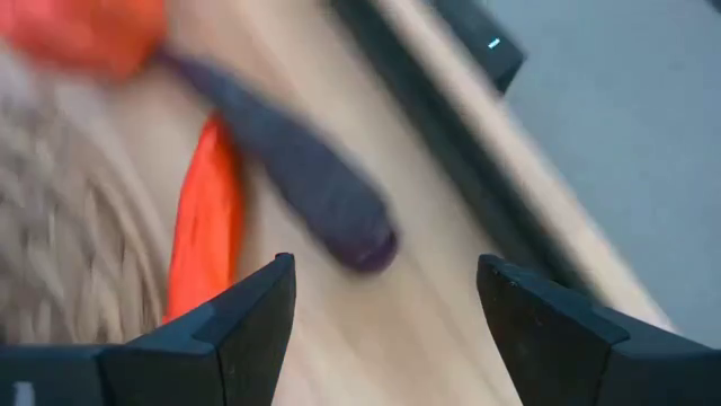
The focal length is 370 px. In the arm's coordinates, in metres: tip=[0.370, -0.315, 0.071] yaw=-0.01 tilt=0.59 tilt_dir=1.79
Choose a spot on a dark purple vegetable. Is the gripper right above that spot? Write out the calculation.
Dark purple vegetable: pixel (329, 193)
Where the gripper would land: (402, 274)
Offset right in the image: about -0.029 m
Offset up in the image: about 0.033 m
Image right, in the arm's axes = (cos(yaw), sin(yaw)) = (cos(-0.01), sin(-0.01)) = (1.000, -0.010)
Image up, in the arm's axes = (-sin(yaw), cos(yaw)) = (0.010, 1.000)
Move = offset right * image right + offset up * image up = -0.029 * (1.000, -0.010) + 0.033 * (0.010, 1.000) = (-0.029, 0.033) m
New position = tip + move = (0.370, -0.315) + (-0.029, 0.033) = (0.341, -0.282) m
Length of the move = sqrt((-0.029)^2 + 0.033^2) = 0.044 m
Lined up (within 0.02 m)? 0.044 >= 0.02, so no
